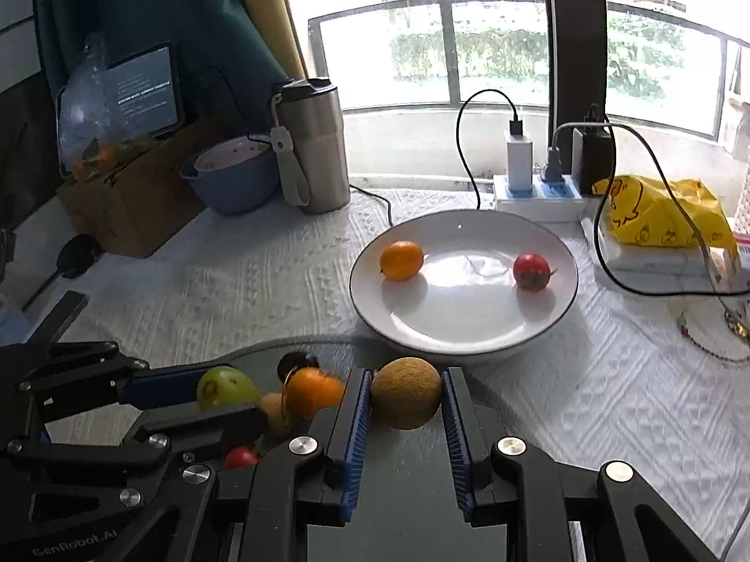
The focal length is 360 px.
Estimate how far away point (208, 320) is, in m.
0.30
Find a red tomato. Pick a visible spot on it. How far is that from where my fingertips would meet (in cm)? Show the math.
Where the fingertips would meet: pixel (407, 382), depth ≈ 12.9 cm
Red tomato: pixel (532, 271), depth ≈ 25.7 cm
Ahead = object depth - fingertip depth = 25.7 - 12.9 = 12.8 cm
Right of the fingertips ≈ 9.4 cm
Down from the fingertips ≈ -4.5 cm
Total distance = √(ahead² + right² + down²) = √(12.8² + 9.4² + (-4.5)²) = 16.5 cm
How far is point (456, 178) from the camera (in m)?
1.85
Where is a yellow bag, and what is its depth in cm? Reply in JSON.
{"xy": [661, 214], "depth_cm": 24.4}
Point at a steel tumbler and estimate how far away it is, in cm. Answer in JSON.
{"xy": [313, 148], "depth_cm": 37.8}
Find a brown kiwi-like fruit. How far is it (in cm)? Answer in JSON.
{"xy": [406, 391], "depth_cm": 11.0}
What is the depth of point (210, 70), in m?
0.46
